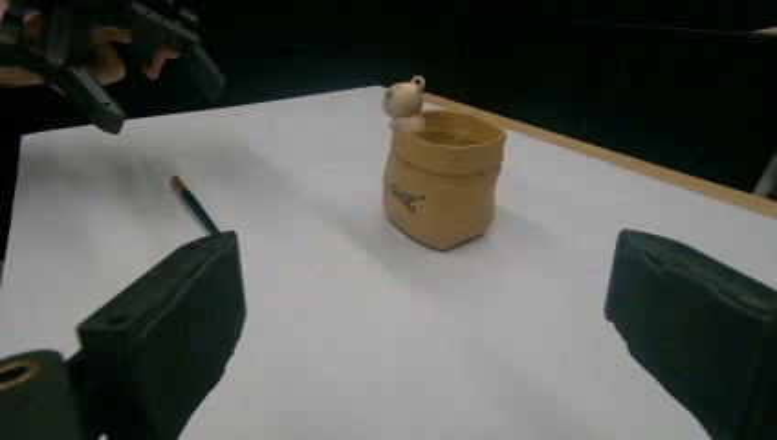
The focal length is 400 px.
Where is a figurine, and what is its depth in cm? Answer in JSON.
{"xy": [404, 98], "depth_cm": 25.8}
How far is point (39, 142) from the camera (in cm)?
42.4
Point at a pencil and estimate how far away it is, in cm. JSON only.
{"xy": [182, 191], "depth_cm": 33.0}
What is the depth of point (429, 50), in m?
1.359
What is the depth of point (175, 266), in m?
0.070
